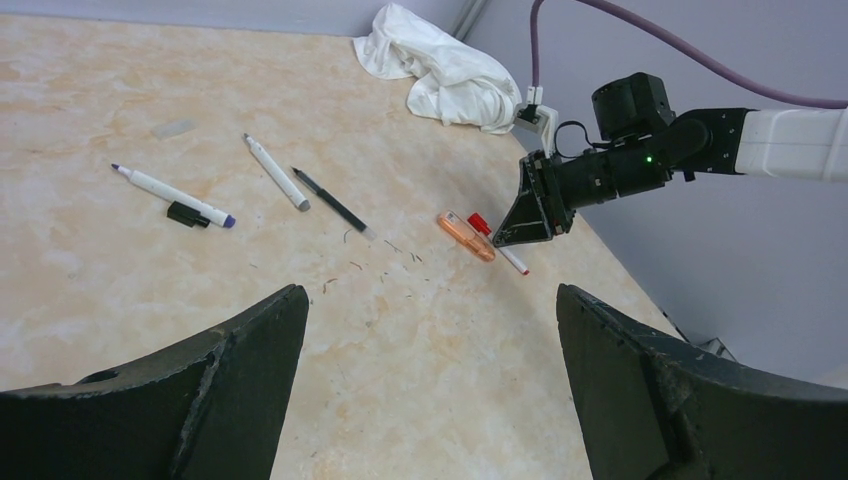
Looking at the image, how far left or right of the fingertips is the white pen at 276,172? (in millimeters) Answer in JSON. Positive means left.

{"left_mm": 164}

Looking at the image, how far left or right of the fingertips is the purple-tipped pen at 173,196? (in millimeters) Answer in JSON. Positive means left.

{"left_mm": 232}

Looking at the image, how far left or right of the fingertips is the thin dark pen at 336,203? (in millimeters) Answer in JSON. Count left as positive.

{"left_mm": 104}

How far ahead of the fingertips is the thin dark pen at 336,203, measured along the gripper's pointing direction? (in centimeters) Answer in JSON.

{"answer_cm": 25.4}

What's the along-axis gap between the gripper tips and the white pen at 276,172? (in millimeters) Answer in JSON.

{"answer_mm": 267}

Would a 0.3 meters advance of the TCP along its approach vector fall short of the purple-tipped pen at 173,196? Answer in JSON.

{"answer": false}

